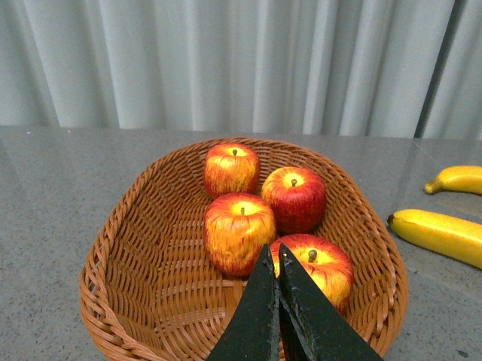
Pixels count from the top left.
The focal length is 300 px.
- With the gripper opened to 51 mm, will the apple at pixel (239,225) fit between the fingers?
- No
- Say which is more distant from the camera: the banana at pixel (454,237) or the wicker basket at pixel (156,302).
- The banana
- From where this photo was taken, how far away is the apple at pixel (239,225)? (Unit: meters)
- 0.25 m
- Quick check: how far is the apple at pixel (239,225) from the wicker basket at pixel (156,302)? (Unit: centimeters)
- 10 cm
